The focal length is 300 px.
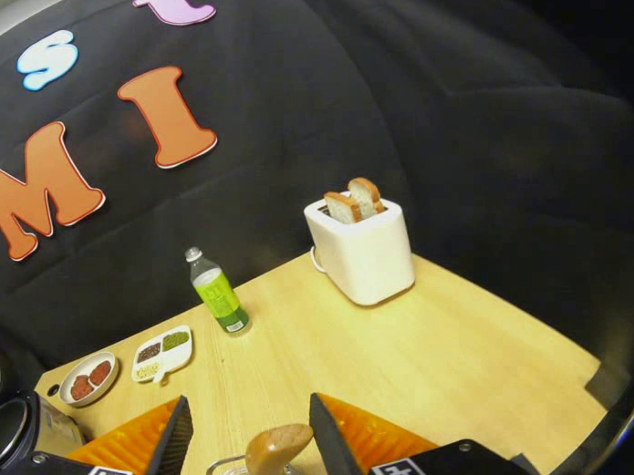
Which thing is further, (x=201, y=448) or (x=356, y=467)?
(x=201, y=448)

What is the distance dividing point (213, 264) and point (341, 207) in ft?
0.86

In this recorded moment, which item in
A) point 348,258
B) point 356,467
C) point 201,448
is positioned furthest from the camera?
point 348,258

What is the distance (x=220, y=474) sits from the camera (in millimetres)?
223

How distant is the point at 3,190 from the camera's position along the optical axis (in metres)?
0.42

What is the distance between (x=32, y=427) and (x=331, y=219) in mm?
594

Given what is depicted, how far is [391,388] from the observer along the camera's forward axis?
315mm

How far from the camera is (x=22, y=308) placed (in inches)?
20.43

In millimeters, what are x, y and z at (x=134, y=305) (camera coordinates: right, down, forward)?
(-519, 218, 690)

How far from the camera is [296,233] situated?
0.82 m

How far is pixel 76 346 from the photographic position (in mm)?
629

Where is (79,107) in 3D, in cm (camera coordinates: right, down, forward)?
(-56.2, -42.1, 48.6)

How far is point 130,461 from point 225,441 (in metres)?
0.31

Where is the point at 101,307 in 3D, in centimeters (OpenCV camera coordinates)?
(-61.7, 22.3, 64.6)

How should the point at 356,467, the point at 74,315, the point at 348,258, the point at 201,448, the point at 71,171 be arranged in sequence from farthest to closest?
the point at 74,315 > the point at 71,171 > the point at 348,258 > the point at 201,448 > the point at 356,467

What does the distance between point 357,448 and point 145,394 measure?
53.2 cm

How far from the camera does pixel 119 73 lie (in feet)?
1.67

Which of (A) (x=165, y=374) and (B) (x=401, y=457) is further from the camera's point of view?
(A) (x=165, y=374)

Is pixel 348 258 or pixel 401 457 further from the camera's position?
pixel 348 258

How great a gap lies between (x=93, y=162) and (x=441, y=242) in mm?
1008

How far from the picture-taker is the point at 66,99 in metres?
0.46

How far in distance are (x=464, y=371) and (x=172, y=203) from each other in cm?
73.3

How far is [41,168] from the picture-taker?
0.47m
